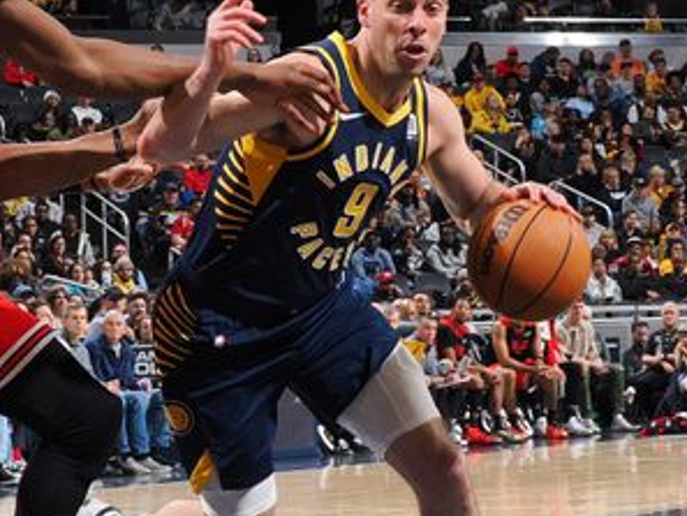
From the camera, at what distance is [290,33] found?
3740 centimetres

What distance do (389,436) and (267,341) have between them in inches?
16.5

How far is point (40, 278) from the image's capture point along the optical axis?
20.4 m

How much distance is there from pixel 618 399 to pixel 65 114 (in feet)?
32.7

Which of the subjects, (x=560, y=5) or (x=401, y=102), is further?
(x=560, y=5)

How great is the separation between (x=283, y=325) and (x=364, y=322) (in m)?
0.21

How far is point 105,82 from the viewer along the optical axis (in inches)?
199

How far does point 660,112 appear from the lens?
3264 cm

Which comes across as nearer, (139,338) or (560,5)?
(139,338)

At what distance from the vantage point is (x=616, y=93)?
33403mm

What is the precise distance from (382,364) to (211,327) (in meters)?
0.48

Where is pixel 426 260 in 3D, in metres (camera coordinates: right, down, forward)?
(0.98, 0.03, 26.37)

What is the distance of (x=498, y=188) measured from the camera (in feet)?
19.5

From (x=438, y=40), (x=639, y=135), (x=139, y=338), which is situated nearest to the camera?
(x=438, y=40)

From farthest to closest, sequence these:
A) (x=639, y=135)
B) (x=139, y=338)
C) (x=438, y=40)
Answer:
(x=639, y=135) → (x=139, y=338) → (x=438, y=40)

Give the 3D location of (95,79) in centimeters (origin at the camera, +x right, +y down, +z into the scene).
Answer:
(-56, -41, 505)

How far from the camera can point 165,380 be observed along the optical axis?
601 centimetres

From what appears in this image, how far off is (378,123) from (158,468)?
1215 cm

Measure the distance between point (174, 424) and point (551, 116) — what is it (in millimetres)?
26479

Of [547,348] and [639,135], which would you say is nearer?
[547,348]

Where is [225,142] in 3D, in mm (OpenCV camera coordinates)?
(-294, -288, 5536)

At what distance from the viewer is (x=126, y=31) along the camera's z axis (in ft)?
110

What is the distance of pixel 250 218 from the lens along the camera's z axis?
5819mm
